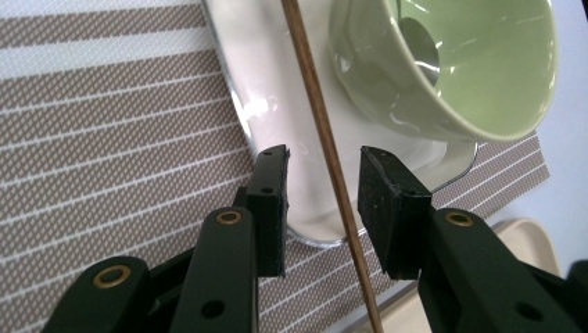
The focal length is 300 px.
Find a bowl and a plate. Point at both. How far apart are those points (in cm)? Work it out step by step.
Bowl: at (483, 101), depth ≈ 16.2 cm
Plate: at (247, 24), depth ≈ 14.8 cm
Offset in the image plane ≈ 13.1 cm
Depth offset = 16.2 - 14.8 = 1.4 cm
Total distance = √(offset in the image plane² + depth offset²) = √(13.1² + 1.4²) = 13.2 cm
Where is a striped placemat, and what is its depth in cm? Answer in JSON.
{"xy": [125, 156], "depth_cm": 12.3}
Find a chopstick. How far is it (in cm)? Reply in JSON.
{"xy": [298, 32], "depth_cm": 11.5}
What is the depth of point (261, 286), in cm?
14.0
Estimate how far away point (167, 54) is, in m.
0.13
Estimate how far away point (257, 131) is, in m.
0.14
